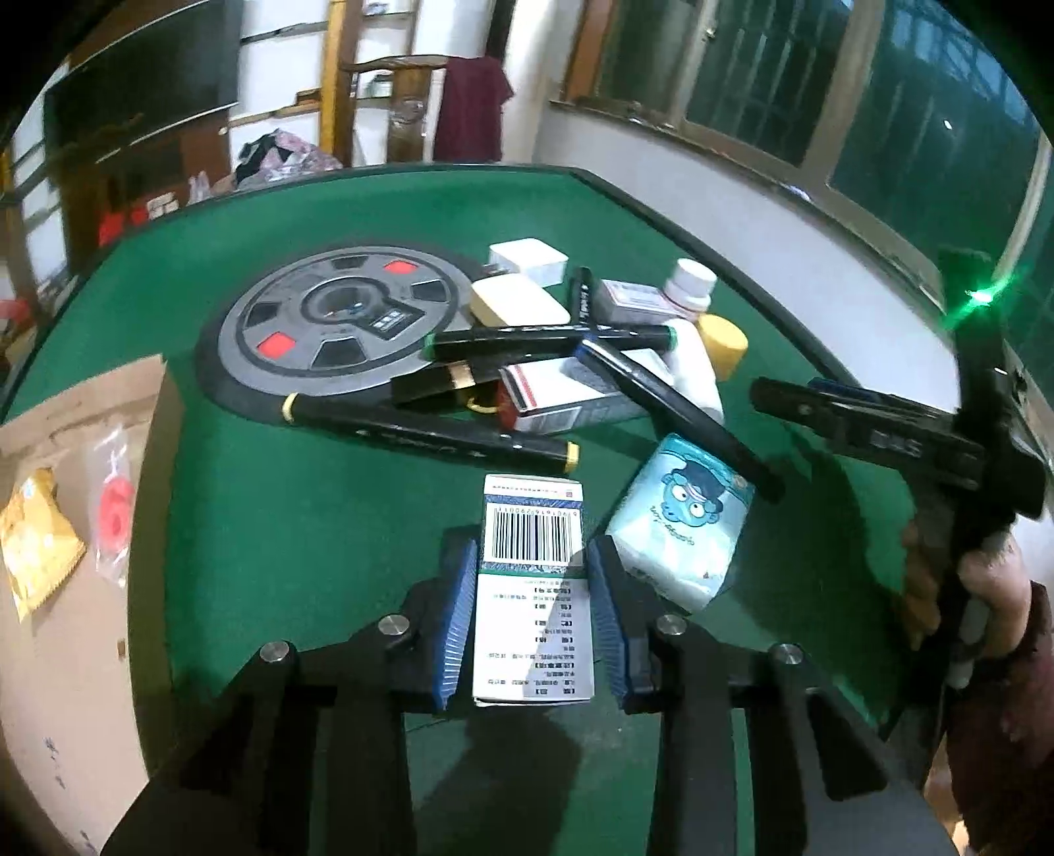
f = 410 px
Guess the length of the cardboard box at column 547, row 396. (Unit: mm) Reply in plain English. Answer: Taking its longest dimension, the cardboard box at column 547, row 396 measures about 63 mm.
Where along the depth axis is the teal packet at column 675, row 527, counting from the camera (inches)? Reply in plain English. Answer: The estimated depth of the teal packet at column 675, row 527 from the camera is 6.6 in.
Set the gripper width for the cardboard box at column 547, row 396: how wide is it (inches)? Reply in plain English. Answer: A gripper closing on the cardboard box at column 547, row 396 needs an opening of about 1.5 in.
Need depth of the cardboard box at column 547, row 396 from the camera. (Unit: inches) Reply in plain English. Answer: In this image, the depth of the cardboard box at column 547, row 396 is roughly 7.7 in.
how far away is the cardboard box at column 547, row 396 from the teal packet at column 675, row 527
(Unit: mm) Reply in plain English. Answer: A straight line from the teal packet at column 675, row 527 to the cardboard box at column 547, row 396 would be 86 mm long.
